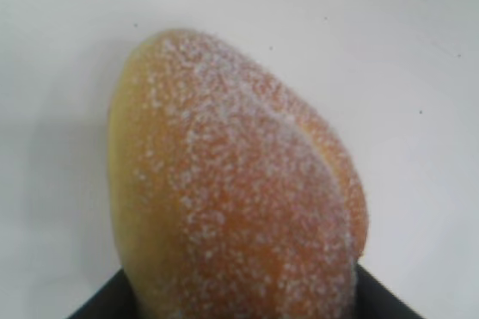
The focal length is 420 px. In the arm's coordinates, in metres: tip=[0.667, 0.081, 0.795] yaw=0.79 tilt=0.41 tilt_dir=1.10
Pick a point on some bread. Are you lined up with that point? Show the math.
Bread: pixel (240, 217)
Spot straight below the gripper: (242, 293)
Gap right in the image ≈ -0.014 m
Gap up in the image ≈ 0.034 m
Image right, in the arm's axes = (cos(yaw), sin(yaw)) = (cos(0.79), sin(0.79)) = (0.704, 0.710)
Image up, in the arm's axes = (-sin(yaw), cos(yaw)) = (-0.710, 0.704)
Move = gap right × image right + gap up × image up = -0.014 × (0.704, 0.710) + 0.034 × (-0.710, 0.704) = (-0.034, 0.014) m
Target = tip + move = (0.667, 0.081) + (-0.034, 0.014) = (0.633, 0.095) m
Length of the move = √((-0.034)² + 0.014²) = 0.037 m
Lined up (within 0.02 m)? 0.037 ≥ 0.02, so no
